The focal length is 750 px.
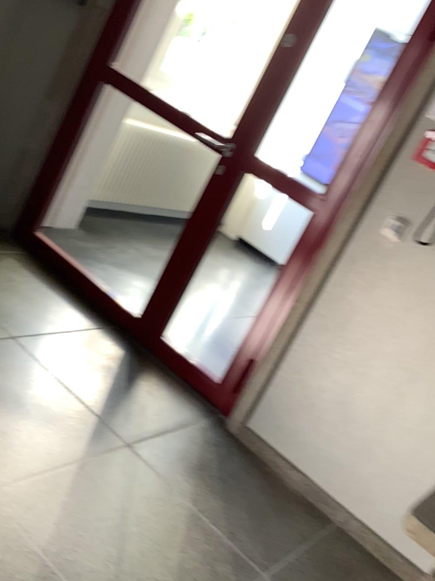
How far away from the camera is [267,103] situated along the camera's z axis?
333 cm

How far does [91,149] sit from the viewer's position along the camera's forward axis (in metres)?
4.46

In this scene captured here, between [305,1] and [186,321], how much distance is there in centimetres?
200

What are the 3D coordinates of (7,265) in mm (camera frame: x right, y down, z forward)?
(-1052, -129, 3786)

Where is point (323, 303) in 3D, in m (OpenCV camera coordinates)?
(0.44, 0.05, 3.14)

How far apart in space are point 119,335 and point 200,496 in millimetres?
1098

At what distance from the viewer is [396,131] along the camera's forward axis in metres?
2.97

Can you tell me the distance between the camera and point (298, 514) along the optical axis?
9.93 ft

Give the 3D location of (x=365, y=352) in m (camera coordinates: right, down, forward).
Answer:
(0.60, 0.25, 3.06)

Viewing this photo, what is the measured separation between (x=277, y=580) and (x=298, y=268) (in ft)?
4.19

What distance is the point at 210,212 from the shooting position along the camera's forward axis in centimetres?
352

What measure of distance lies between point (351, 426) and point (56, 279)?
171 cm

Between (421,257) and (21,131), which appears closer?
(421,257)

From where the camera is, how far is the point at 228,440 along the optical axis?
3299mm

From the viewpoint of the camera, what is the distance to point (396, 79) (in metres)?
3.00

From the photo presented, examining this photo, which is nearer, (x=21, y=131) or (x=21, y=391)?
(x=21, y=391)

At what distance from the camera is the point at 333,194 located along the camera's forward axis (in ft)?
10.3

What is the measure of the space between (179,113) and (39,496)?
207cm

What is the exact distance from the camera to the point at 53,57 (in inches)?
158

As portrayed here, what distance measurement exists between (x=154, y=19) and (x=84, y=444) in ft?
8.61
